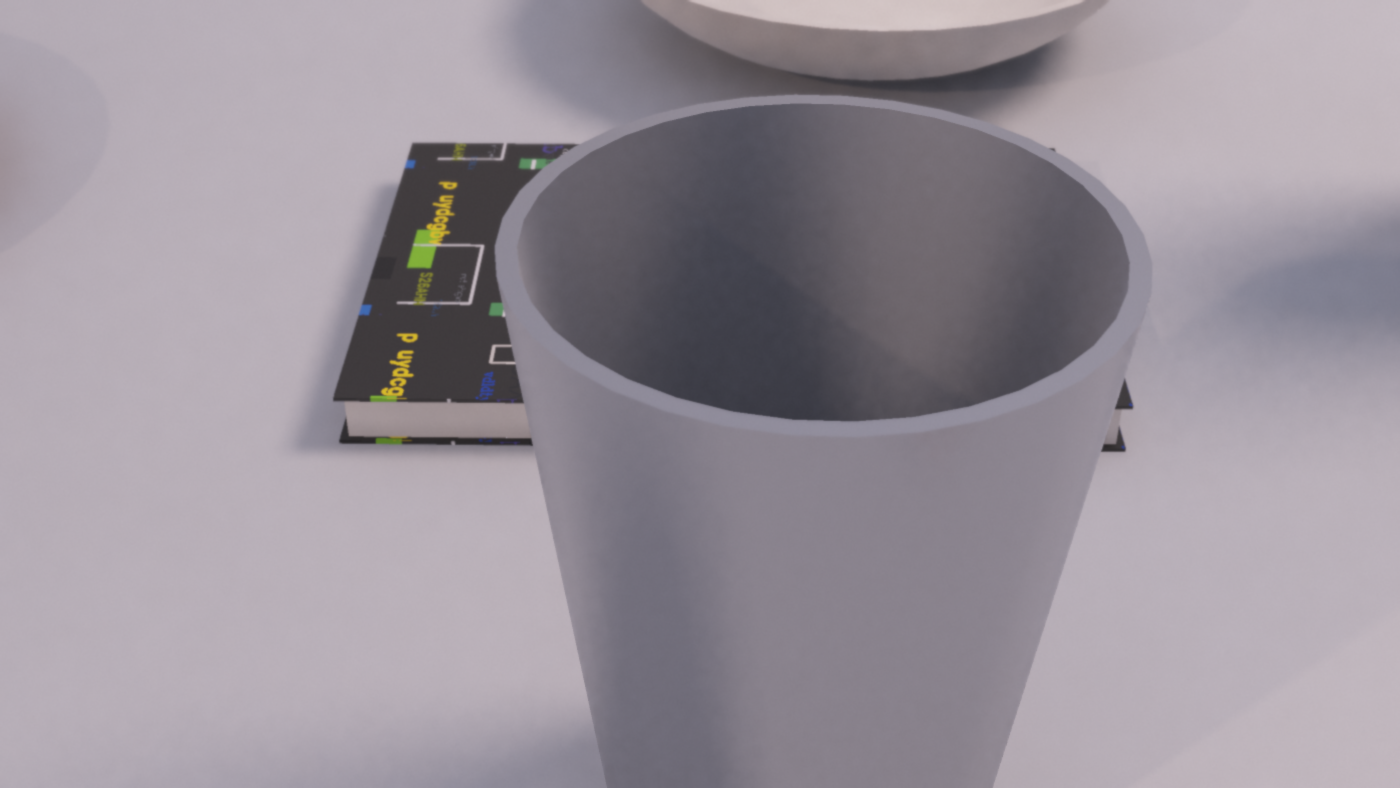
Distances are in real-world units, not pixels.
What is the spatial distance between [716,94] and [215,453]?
0.208 meters

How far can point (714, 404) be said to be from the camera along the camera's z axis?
0.299 m

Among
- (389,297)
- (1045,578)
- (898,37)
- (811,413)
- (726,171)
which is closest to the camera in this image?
(1045,578)

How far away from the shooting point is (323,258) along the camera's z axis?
45.9 centimetres

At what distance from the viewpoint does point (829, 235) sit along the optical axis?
0.287 meters

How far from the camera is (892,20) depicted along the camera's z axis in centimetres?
56.9

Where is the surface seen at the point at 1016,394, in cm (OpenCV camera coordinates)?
(3.8, 0.0, 21.5)

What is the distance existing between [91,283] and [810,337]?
230 mm

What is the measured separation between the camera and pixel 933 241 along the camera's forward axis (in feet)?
0.925

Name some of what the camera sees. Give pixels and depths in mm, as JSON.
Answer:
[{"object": "cup", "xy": [813, 532], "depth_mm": 219}]

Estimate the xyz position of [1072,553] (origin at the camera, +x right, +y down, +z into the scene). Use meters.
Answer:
(0.076, 0.033, 0.366)

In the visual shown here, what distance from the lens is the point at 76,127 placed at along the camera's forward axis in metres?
0.517

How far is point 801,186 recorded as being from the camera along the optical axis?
0.930 ft

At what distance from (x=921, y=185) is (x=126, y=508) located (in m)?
0.192

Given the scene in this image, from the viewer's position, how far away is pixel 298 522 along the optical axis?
14.71 inches

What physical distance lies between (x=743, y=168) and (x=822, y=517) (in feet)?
0.268

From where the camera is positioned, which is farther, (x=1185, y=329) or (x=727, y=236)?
(x=1185, y=329)

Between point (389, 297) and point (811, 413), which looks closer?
point (811, 413)
